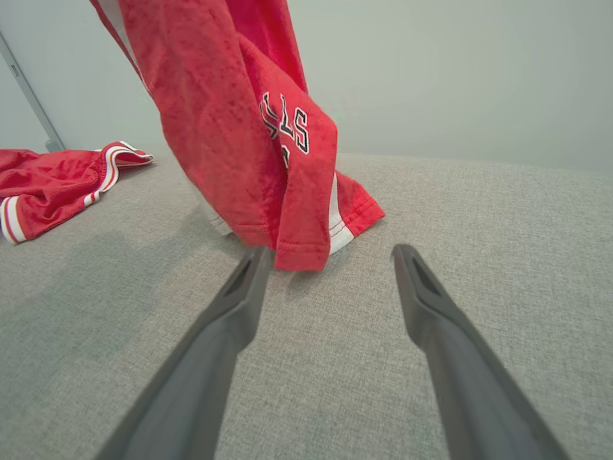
**Question:** Is the crumpled clothing at (7, 191) more distant from the camera than 30 inches?
A. No B. Yes
**Answer:** A

**Question:** Estimate the camera's range to the garment at (230, 128).
A. 12.2 inches B. 7.2 inches
**Answer:** B

**Question:** Is it the surface at (386, 404) or the surface at (181, 368) that's farther from the camera?
A. the surface at (181, 368) B. the surface at (386, 404)
**Answer:** B

**Question:** I'm wondering how far the garment at (230, 128) is from the crumpled clothing at (7, 191).
A. 7.0 inches B. 13.1 inches
**Answer:** B

**Question:** Checking: how far is the surface at (23, 43) from my camera right now?
A. 36.8 inches B. 17.9 inches
**Answer:** A

